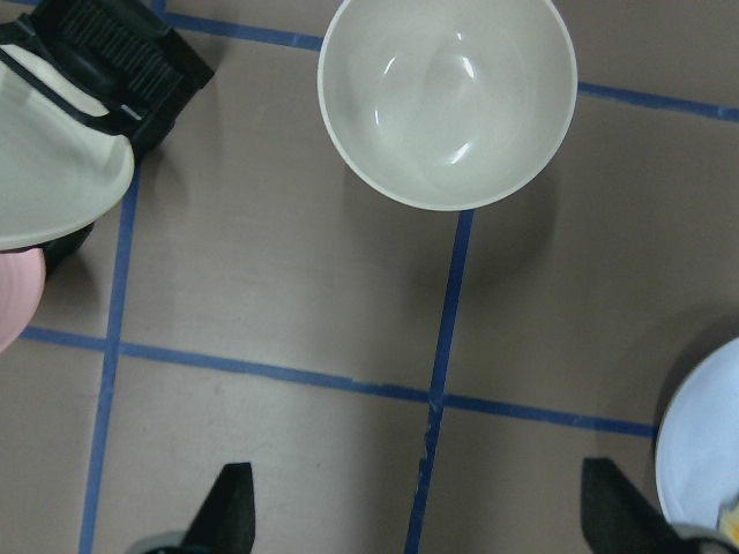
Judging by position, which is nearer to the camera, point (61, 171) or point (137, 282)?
point (61, 171)

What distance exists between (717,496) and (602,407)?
11.1cm

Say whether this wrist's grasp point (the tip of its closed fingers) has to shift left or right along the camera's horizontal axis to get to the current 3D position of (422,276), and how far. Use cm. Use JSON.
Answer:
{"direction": "right", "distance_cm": 2.3}

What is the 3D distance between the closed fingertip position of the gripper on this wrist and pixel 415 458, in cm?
24.8

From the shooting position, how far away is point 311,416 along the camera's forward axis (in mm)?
393

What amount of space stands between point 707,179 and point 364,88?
253 mm

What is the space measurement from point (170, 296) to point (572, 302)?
0.955 ft

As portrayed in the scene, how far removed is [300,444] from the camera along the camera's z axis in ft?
1.294

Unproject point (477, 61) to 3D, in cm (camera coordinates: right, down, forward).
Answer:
(7.1, -14.7, 36.1)

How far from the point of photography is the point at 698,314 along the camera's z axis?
39.0 centimetres

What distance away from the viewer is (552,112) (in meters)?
0.319

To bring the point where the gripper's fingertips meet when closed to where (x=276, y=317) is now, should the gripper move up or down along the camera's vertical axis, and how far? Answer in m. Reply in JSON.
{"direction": "up", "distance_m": 0.029}

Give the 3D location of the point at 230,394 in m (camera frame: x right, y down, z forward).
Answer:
(-0.104, 0.084, 0.392)

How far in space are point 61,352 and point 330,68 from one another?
0.279 metres

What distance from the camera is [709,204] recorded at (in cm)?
38.4

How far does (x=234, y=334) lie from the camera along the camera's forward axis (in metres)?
0.389

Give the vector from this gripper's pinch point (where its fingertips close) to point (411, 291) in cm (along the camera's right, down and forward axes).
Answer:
(1.6, -4.9, 22.8)

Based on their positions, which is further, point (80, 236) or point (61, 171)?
point (80, 236)

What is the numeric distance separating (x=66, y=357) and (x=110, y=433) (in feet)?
0.211

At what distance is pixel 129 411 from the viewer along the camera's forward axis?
0.392m

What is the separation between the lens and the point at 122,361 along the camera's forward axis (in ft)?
1.279

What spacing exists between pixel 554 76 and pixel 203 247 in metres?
0.258

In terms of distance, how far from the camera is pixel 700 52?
378 mm

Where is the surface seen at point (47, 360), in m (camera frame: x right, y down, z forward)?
(-0.237, 0.059, 0.389)

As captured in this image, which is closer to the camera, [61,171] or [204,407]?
[61,171]
